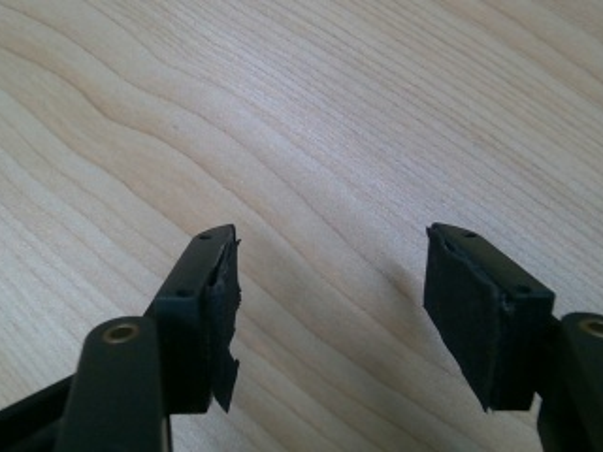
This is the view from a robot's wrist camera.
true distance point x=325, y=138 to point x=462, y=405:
3.4 inches.
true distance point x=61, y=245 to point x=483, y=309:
4.6 inches.
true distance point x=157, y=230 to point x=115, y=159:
1.1 inches.
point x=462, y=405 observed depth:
4.3 inches.
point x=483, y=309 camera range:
2.9 inches.
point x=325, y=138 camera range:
5.2 inches.
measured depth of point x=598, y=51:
5.5 inches.
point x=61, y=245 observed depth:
4.9 inches.
